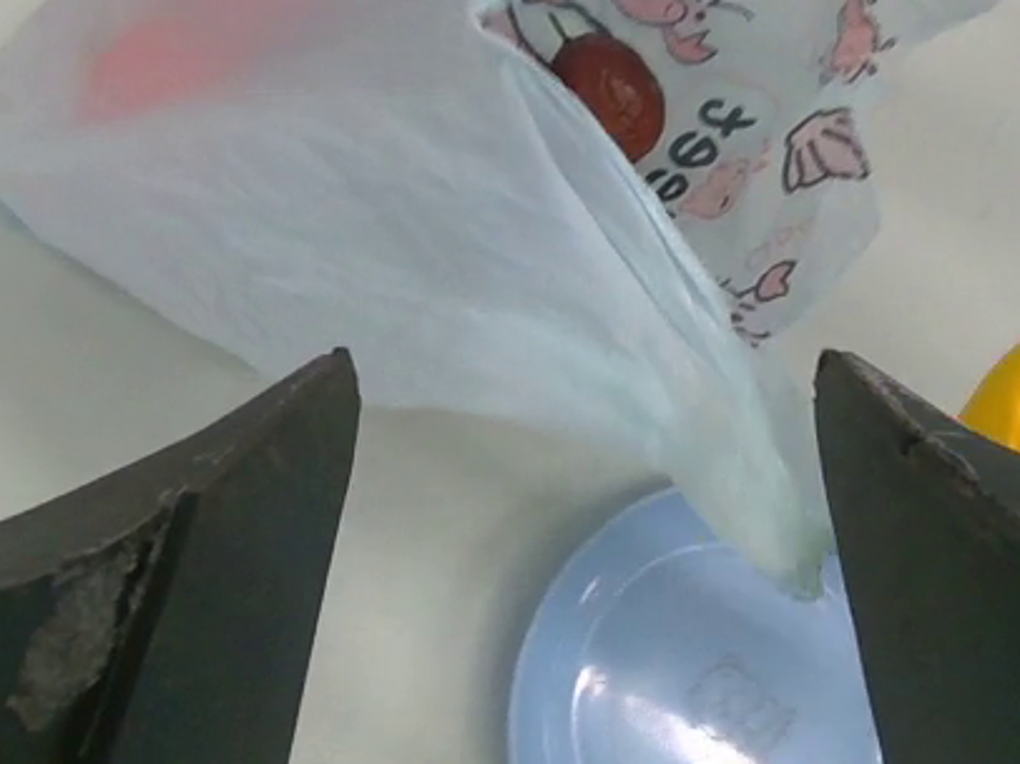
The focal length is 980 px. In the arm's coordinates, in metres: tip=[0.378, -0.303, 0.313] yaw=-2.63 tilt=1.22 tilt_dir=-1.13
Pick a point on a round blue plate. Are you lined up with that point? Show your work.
Round blue plate: at (689, 717)
Going straight down, the gripper lands at: (457, 508)
Offset right in the image ≈ 0.101 m
Offset up in the image ≈ -0.086 m
Image right, in the arm's axes = (cos(yaw), sin(yaw)) = (cos(-2.63), sin(-2.63)) = (-0.872, -0.490)
Image up, in the arm's axes = (-sin(yaw), cos(yaw)) = (0.490, -0.872)
Move = offset right * image right + offset up * image up = 0.101 * (-0.872, -0.490) + (-0.086) * (0.490, -0.872) = (-0.130, 0.026) m
Target = tip + move = (0.378, -0.303) + (-0.130, 0.026) = (0.248, -0.277) m
Length of the move = sqrt((-0.130)^2 + 0.026^2) = 0.133 m
Lined up (within 0.02 m)? 0.133 >= 0.02, so no
